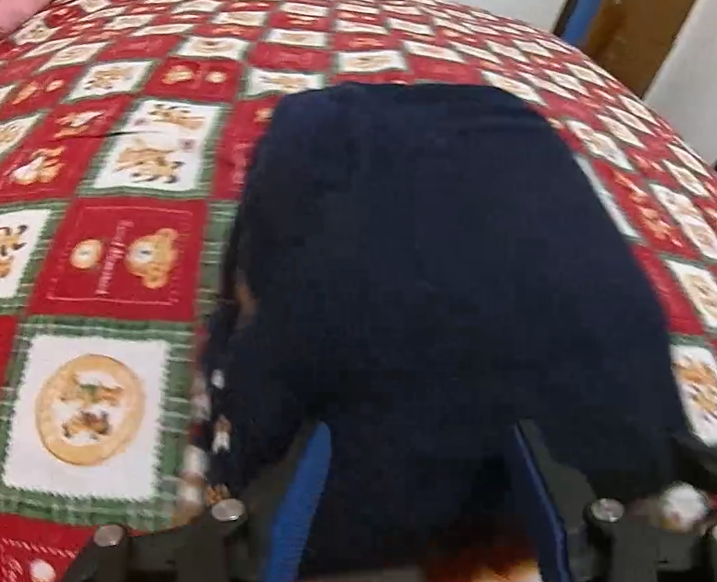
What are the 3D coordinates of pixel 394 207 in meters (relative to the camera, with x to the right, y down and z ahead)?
(0.014, -0.033, 0.165)

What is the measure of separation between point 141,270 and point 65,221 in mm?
75

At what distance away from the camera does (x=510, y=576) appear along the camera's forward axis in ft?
0.427

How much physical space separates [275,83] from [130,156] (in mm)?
185

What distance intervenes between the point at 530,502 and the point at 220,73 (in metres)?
0.450

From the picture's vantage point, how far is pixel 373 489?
0.113 meters

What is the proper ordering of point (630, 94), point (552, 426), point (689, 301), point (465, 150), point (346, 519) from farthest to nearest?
1. point (630, 94)
2. point (689, 301)
3. point (465, 150)
4. point (552, 426)
5. point (346, 519)

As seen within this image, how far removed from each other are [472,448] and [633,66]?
103.63 inches

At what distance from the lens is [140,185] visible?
248 mm

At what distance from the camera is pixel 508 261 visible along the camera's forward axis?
16.3 cm

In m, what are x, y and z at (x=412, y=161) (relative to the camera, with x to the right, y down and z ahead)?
(0.024, -0.060, 0.190)

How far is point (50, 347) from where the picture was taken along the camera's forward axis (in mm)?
161

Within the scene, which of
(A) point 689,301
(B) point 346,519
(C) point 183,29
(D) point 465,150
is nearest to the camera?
(B) point 346,519

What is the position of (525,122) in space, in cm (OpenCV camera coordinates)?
(10.8, -11.5, 25.2)

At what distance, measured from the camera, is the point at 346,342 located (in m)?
0.127

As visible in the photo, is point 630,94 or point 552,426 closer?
point 552,426

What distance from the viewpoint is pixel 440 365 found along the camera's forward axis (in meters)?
0.132

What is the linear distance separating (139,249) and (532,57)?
2.689ft

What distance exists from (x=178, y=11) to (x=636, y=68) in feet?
7.879

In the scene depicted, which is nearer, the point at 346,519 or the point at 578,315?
the point at 346,519

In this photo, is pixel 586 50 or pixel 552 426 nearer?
pixel 552 426

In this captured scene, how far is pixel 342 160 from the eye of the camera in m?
0.177

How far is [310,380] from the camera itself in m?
0.122
